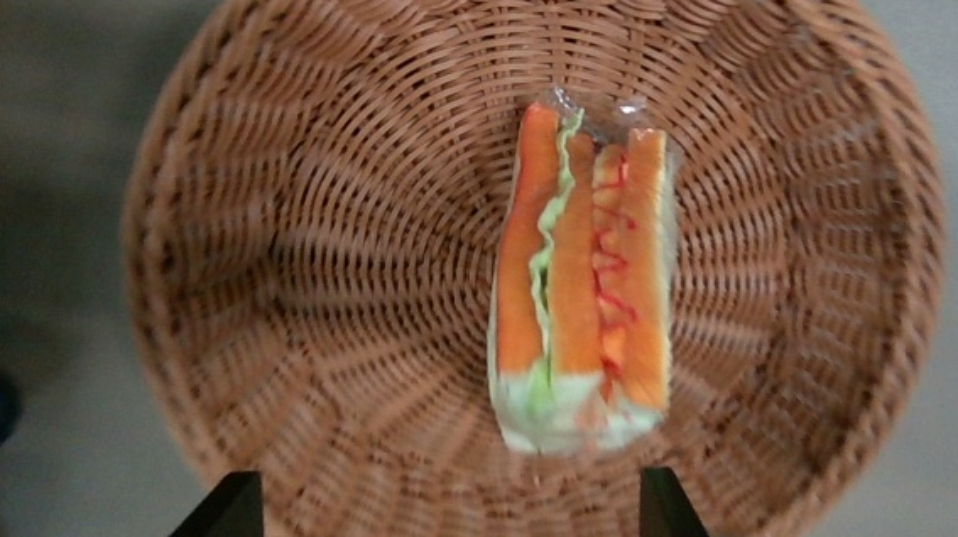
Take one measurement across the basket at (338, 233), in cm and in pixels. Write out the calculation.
Real size: about 28.3 cm
Opposite edges: (162, 402), (907, 78)
Size in the image = sqrt((907 - 162)^2 + (402 - 78)^2) = 812 px
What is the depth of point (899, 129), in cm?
21.9
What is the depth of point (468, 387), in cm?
27.9
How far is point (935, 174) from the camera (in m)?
0.225
